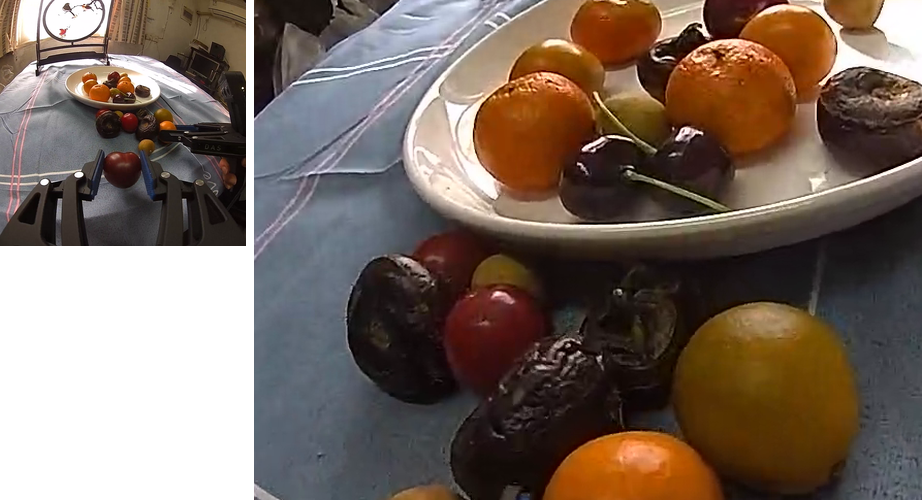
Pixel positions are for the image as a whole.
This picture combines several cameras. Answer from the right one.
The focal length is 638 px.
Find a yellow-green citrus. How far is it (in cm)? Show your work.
Pixel: (764, 398)
Endpoints: (765, 301), (765, 491)
Size in pixels = 491 - 301 = 190 px
Physical size ≈ 3.9 cm
Depth = focal length · physical size / size in pixels = 638 · 3.9 / 190 = 13.1 cm
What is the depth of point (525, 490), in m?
0.127
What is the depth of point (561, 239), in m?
0.164
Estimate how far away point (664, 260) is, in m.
0.166
